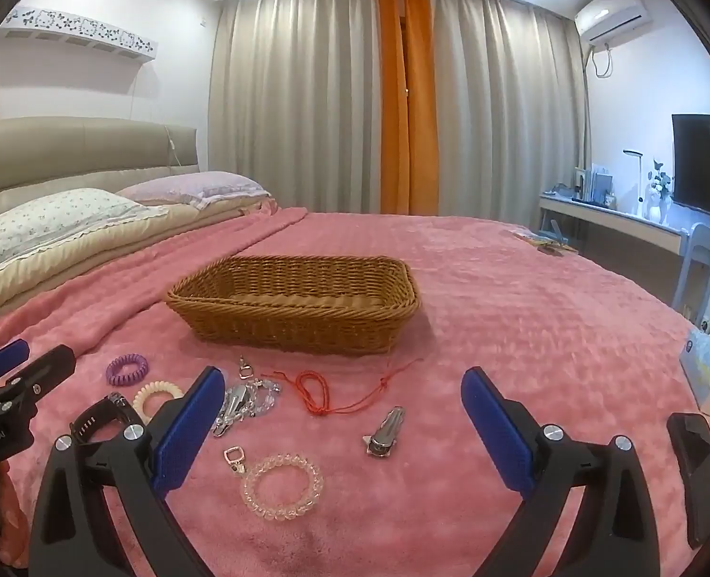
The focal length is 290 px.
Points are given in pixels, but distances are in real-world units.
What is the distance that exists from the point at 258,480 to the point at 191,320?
20.6 cm

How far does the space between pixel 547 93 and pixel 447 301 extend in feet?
7.912

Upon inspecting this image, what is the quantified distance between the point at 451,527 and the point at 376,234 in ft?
2.828

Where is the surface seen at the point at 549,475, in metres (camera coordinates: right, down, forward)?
(0.047, 0.044, 0.047)

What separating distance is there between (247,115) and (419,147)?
132.9 cm

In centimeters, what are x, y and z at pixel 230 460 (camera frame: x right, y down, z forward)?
(-8.4, 11.7, 16.0)

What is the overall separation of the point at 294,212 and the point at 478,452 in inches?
51.64

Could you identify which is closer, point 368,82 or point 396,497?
point 396,497

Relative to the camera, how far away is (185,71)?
1.412 meters

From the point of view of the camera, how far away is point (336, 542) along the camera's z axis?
0.112 m

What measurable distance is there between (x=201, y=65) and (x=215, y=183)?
1619mm

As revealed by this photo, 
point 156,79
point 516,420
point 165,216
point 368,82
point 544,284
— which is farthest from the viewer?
point 368,82

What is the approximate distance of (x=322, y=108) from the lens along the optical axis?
5.960 feet

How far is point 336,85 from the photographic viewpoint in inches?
68.23

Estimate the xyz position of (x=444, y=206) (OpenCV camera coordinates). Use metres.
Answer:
(0.659, -0.598, 2.018)

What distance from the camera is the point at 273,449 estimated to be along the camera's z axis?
6.91 inches

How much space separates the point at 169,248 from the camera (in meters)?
0.645

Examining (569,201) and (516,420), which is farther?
(569,201)

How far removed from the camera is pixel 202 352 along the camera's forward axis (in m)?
0.285

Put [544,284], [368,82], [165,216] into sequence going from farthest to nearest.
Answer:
[368,82]
[165,216]
[544,284]

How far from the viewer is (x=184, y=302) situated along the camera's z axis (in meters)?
0.266

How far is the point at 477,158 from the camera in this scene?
1.864m

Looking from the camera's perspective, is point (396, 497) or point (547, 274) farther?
point (547, 274)
